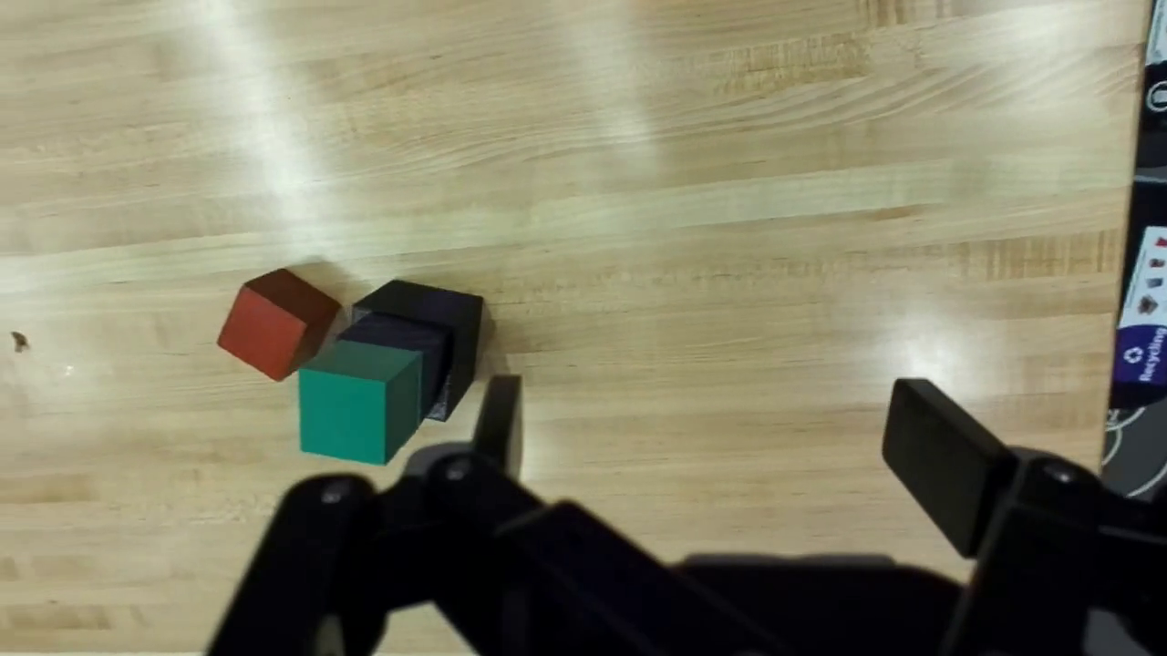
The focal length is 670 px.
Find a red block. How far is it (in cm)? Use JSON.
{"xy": [281, 315], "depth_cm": 43.6}
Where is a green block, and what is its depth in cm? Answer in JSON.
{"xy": [362, 376], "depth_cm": 32.1}
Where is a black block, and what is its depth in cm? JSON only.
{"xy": [443, 308], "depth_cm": 42.9}
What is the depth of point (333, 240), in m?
0.470
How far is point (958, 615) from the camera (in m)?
0.075
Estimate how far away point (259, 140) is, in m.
0.454
